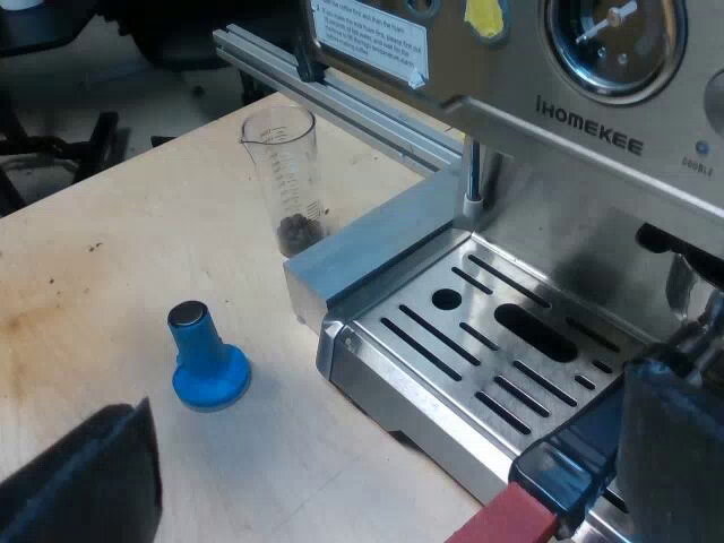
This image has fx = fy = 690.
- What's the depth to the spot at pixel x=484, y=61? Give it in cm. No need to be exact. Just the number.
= 23
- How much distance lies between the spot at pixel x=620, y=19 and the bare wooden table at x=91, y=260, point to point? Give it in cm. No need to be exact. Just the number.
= 49
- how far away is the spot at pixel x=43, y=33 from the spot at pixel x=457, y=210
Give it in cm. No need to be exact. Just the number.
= 92
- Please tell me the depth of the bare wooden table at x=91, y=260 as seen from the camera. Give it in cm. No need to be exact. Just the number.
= 58
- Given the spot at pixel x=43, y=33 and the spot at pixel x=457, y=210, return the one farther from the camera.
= spot at pixel x=43, y=33
